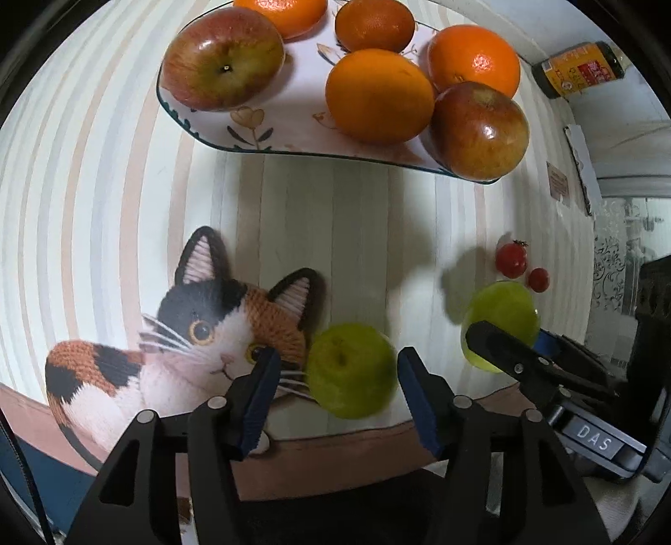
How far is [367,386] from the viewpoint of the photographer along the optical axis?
10.9 centimetres

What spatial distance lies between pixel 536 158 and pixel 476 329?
25.0 cm

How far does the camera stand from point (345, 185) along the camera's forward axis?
154 mm

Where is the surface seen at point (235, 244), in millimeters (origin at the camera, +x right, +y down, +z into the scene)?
(-59, -24, 140)

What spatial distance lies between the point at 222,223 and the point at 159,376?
110 millimetres

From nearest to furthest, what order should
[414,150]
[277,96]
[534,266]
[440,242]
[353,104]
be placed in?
1. [353,104]
2. [277,96]
3. [414,150]
4. [440,242]
5. [534,266]

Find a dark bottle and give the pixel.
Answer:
(581, 69)

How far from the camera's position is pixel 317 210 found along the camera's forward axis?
0.151 m

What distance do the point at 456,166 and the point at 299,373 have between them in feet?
0.531

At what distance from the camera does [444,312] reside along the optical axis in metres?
0.187

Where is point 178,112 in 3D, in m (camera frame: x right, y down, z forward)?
(-0.085, -0.092, 0.095)

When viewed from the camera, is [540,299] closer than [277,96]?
No

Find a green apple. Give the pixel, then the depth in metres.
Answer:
(352,371), 0.111 metres

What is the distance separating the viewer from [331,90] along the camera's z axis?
10.7cm

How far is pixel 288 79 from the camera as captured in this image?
12.6cm

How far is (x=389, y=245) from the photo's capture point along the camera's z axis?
0.548 feet

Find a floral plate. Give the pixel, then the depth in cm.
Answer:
(269, 138), 12.1 cm

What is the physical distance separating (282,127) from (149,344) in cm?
15.8

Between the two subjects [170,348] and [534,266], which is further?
[534,266]

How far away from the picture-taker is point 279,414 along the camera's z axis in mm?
160
